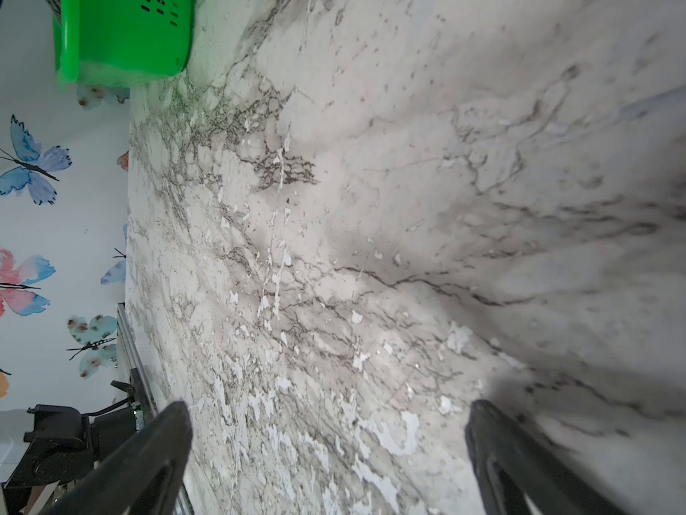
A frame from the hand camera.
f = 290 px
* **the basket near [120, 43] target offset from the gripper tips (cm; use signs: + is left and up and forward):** 17, 13, 23
